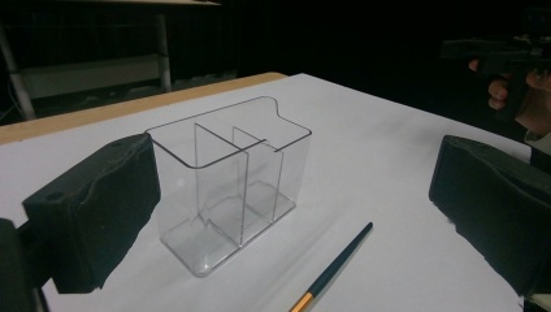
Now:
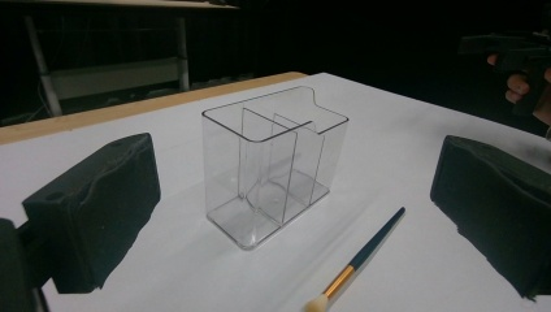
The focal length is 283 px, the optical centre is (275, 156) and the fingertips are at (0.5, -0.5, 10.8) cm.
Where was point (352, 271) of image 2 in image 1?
[310, 298]
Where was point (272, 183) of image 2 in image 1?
[234, 199]
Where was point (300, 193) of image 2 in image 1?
[264, 209]
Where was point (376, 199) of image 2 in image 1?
[344, 213]
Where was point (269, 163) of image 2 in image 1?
[228, 179]
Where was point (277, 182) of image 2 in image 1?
[240, 198]
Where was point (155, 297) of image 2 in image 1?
out of view
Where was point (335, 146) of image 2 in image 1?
[298, 161]
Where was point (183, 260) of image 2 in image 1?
[129, 291]
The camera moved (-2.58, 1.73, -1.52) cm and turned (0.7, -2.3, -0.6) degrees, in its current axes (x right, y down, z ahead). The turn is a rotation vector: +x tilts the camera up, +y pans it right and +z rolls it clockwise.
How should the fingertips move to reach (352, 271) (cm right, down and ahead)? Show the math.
Same point in image 1: (310, 298)
Lens distortion: small
Corrected for the turn = (310, 298) rotated by (-0.7, 2.3, 0.6) degrees = (320, 304)
Disparity in y = 304 - 271 = 33 px
Pixels from centre = 304 - 156 = 148 px
Depth = (focal length · move down - pixels from centre · move ahead) / disparity = (283 · 1.73 - 148 · (-1.52)) / 33 = (489.59 - (-224.96)) / 33 = 714.55 / 33 = 21.7 cm
Right of the camera = (x - centre x) · depth / focal length = (352 - 275) · 21.7 / 283 = 5.9 cm
Down from the camera = (y - centre y) · depth / focal length = (271 - 156) · 21.7 / 283 = 8.8 cm
Offset = (right, down, depth) - fingertips = (5.9, 8.8, 21.7) - (0.5, -0.5, 10.8) = (5.4, 9.3, 10.9) cm
Between the fingers? no
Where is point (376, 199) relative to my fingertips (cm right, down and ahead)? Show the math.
Same point in image 1: (344, 213)
Lens distortion: small
Corrected for the turn = (344, 213) rotated by (-0.7, 2.3, 0.6) degrees = (356, 218)
Disparity in x = 356 - 376 = -20 px
Pixels from centre = 356 - 275 = 81 px
Depth = (focal length · move right - pixels from centre · move ahead) / disparity = (283 · (-2.58) - 81 · (-1.52)) / (-20) = (-730.14 - (-123.12)) / (-20) = -607.02 / (-20) = 30.4 cm
Right of the camera = (x - centre x) · depth / focal length = (376 - 275) · 30.4 / 283 = 10.8 cm
Down from the camera = (y - centre y) · depth / focal length = (199 - 156) · 30.4 / 283 = 4.6 cm
Offset = (right, down, depth) - fingertips = (10.8, 4.6, 30.4) - (0.5, -0.5, 10.8) = (10.3, 5.1, 19.6) cm
Between the fingers? no
